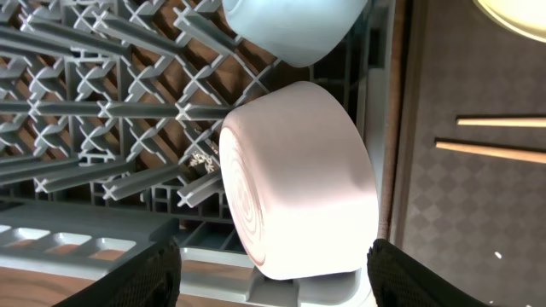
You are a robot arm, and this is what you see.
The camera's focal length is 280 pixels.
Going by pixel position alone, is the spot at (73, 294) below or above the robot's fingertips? Below.
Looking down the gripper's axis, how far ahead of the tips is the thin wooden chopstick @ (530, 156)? 4.6 inches.
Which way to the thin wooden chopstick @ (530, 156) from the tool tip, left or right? Right.
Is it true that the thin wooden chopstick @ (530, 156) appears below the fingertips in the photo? No.
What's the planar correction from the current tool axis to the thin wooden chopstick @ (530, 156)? 7.7 inches to the right, 0.9 inches down.
